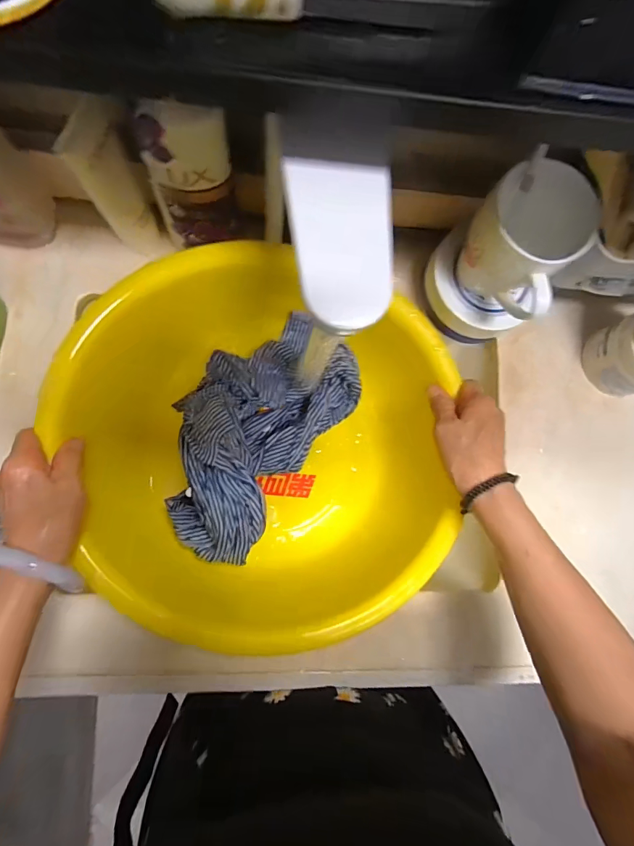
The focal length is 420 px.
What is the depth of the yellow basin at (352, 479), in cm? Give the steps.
Endpoints: (40, 388), (458, 388)
Actual span: about 42.1 cm
Span in the image = 458 - 40 = 418 px
Depth = focal length * actual span / span in the image = 420 * 42.1 / 418 = 42.3 cm
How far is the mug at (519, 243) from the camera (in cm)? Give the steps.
Endpoints: (564, 162), (469, 299)
Actual span: about 14.6 cm
Span in the image = sqrt((564 - 469)^2 + (299 - 162)^2) = 167 px
Depth = focal length * actual span / span in the image = 420 * 14.6 / 167 = 36.7 cm
